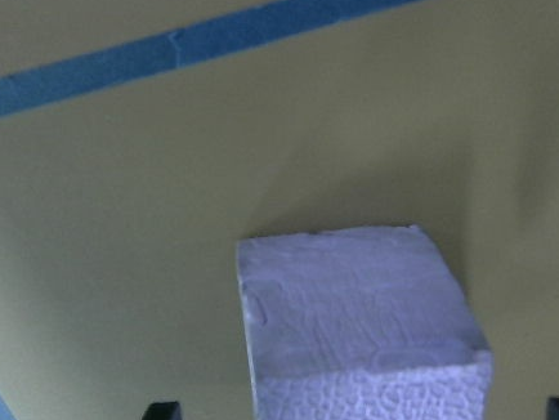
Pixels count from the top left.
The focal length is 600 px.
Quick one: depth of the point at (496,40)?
Approx. 16.4 centimeters.
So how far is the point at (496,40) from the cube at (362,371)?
Approx. 10.0 centimeters.
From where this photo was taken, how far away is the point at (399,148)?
Approx. 17.7 centimeters.
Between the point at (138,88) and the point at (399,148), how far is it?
Approx. 7.7 centimeters.
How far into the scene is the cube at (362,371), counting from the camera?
Approx. 13.0 centimeters.
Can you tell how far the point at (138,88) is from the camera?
Approx. 16.3 centimeters.
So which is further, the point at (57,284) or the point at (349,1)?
The point at (57,284).
